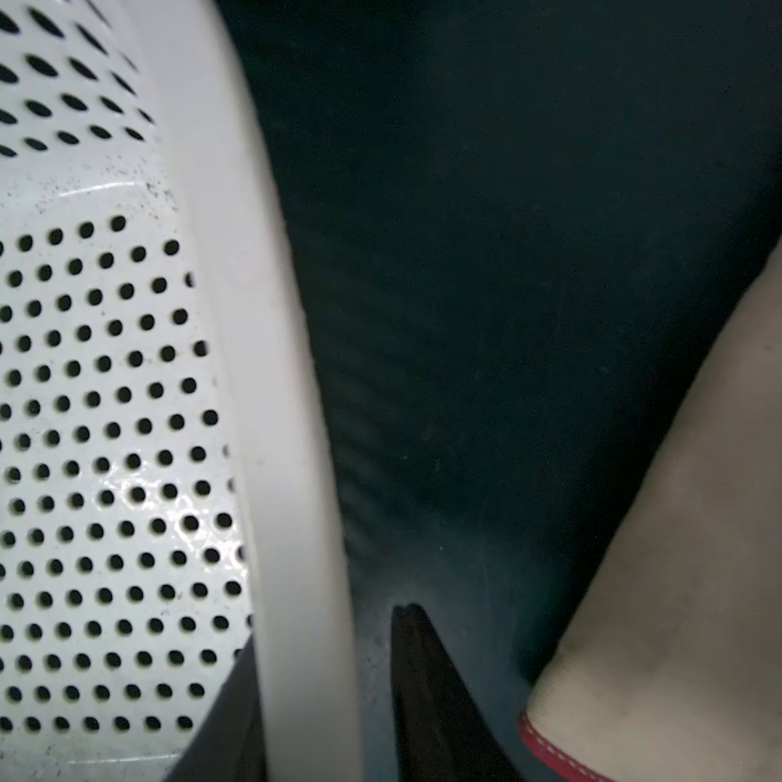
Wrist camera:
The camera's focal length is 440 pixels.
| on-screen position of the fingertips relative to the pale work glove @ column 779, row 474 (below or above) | below |
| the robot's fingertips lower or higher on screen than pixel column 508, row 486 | lower |
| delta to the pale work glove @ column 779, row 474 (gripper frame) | 11.2 cm to the right, 2.0 cm up and 2.8 cm forward |
